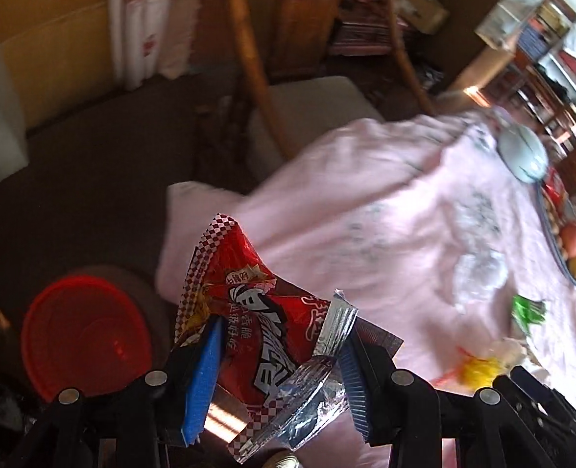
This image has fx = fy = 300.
The spot at (250, 368) nearer to the lens than the red bin at (85, 337)? Yes or no? yes
The red snack wrapper at (250, 322) nearer to the lens than the spot at (376, 66)? Yes or no? yes
The spot at (203, 259) nearer to the lens than the spot at (423, 40)? Yes or no? yes
The spot at (322, 27) nearer to the lens than the spot at (292, 324)? Yes or no? no
distance camera the spot at (120, 166)
Round it. I'd estimate 1.06 meters.
